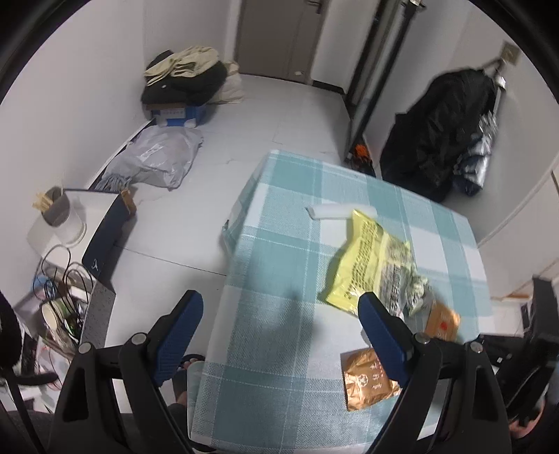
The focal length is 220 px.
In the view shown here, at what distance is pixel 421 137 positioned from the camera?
0.375 m

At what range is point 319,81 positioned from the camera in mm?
1807

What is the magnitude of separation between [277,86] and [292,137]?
989mm

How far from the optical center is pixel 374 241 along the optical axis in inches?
8.87

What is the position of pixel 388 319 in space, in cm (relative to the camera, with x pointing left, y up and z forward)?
(-4.8, -3.5, 8.0)

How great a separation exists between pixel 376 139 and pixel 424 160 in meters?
0.667

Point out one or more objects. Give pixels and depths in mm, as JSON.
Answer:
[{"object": "white box", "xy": [99, 211], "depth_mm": 527}, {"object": "plastic bag", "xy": [157, 157], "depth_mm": 675}]

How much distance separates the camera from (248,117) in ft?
3.862

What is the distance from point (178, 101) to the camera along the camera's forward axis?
2.542ft

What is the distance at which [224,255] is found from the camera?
2.175ft

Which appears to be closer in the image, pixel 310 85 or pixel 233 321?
pixel 233 321

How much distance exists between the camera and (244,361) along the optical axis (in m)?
0.156

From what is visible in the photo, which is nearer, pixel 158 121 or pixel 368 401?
pixel 368 401

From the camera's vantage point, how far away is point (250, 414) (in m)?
0.131

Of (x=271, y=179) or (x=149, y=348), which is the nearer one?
(x=149, y=348)

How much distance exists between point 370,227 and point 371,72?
149.5 centimetres

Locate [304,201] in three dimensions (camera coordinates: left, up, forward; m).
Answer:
(-0.032, 0.045, 0.264)

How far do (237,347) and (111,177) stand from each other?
0.798 m
